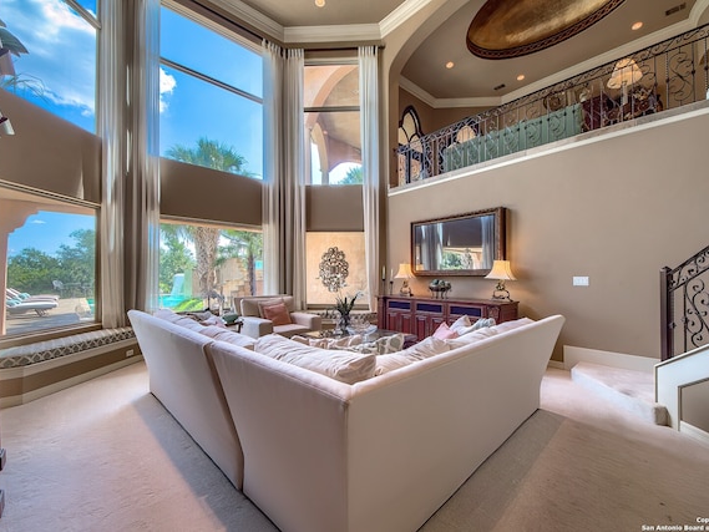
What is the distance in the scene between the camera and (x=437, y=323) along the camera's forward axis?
4.92 meters

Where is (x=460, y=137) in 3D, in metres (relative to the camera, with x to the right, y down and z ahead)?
(2.63, -3.21, 7.90)

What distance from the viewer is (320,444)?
1191 millimetres

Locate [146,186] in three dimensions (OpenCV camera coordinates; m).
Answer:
(-3.12, -1.19, 4.66)

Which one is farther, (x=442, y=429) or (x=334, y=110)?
(x=334, y=110)

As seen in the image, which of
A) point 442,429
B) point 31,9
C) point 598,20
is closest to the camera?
point 442,429

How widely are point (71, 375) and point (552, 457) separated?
191 inches

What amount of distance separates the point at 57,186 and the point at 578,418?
609 cm

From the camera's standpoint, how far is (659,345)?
11.5 feet

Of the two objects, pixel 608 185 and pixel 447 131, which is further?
pixel 447 131

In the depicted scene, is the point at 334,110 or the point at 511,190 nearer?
the point at 511,190

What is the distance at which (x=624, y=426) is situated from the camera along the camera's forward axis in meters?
2.62

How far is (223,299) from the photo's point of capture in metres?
5.75

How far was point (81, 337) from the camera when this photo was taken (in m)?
3.82

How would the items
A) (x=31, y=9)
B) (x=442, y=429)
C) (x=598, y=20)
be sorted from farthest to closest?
(x=598, y=20) > (x=31, y=9) > (x=442, y=429)

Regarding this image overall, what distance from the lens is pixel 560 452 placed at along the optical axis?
225 centimetres

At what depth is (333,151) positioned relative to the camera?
6.75 meters

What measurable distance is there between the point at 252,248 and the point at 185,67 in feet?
10.9

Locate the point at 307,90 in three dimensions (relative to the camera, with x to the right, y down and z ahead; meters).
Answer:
(-1.01, -3.72, 6.64)

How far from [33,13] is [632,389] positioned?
7.63 metres

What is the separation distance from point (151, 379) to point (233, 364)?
2.31 meters

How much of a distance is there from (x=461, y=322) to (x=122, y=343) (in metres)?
4.42

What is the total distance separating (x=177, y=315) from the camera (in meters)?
2.93
